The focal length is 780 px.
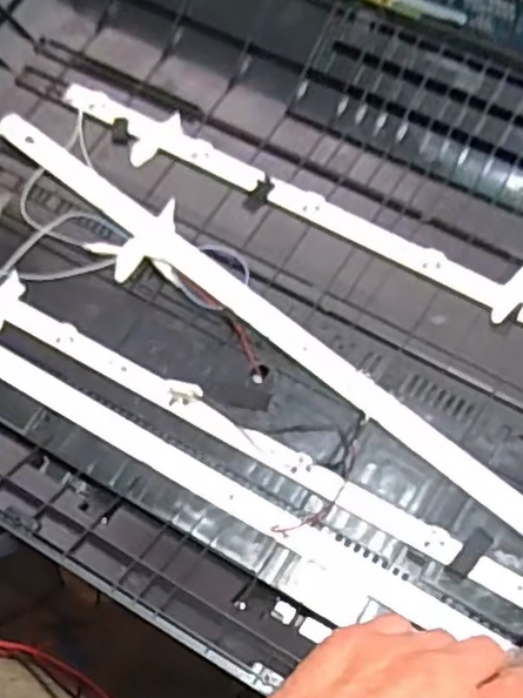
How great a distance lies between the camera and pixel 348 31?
585mm

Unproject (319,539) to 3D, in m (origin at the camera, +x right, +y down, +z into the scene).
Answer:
(0.033, 0.110, 0.444)

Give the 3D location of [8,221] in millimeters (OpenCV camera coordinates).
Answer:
(-172, -83, 539)

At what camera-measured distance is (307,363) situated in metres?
0.496

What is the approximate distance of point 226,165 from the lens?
565 millimetres

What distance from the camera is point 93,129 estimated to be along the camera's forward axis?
0.577 meters

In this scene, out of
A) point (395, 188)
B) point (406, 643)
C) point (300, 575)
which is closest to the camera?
point (406, 643)

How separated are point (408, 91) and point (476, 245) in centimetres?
11.3

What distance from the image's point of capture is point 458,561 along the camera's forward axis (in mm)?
442

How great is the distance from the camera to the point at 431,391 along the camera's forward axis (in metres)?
0.492

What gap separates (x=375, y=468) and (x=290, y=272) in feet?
0.461

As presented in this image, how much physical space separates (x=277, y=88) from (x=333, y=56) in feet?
0.129

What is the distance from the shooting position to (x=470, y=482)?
1.515 ft

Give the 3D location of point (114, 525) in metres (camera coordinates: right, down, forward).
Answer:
(-0.083, 0.100, 0.424)

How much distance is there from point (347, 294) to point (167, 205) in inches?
5.29

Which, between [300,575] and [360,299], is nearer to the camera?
[300,575]

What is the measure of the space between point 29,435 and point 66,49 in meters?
0.302

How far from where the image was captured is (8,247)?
527mm

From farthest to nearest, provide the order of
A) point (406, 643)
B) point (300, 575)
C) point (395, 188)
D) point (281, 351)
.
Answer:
point (395, 188), point (281, 351), point (300, 575), point (406, 643)

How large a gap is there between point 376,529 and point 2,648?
41.0 centimetres

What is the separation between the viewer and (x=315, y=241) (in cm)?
54.2
